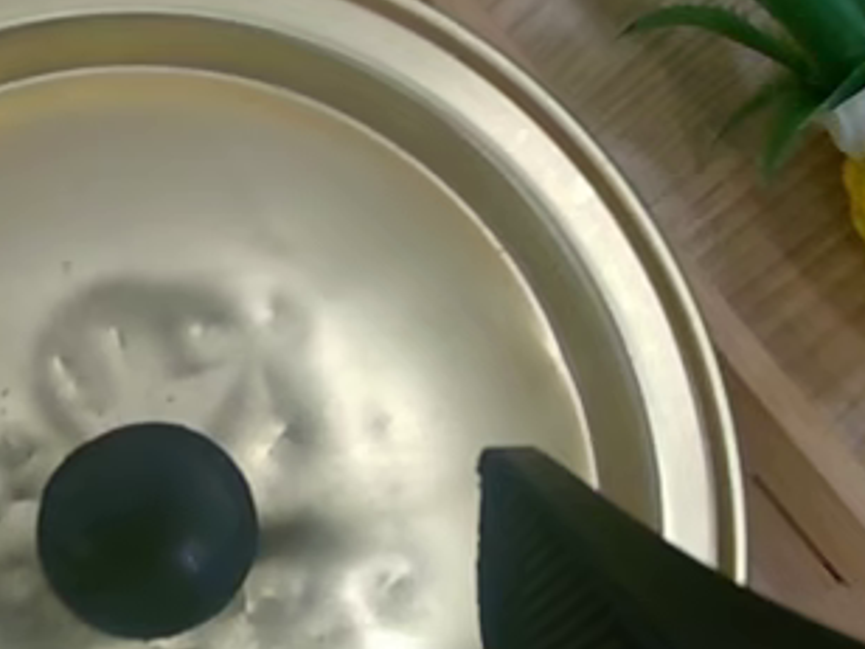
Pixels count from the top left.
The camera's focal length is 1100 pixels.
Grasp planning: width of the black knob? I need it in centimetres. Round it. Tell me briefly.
Just about 3 centimeters.
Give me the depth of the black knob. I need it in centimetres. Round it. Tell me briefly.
I'd say 12 centimeters.
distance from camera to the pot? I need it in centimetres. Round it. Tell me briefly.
16 centimeters from the camera.
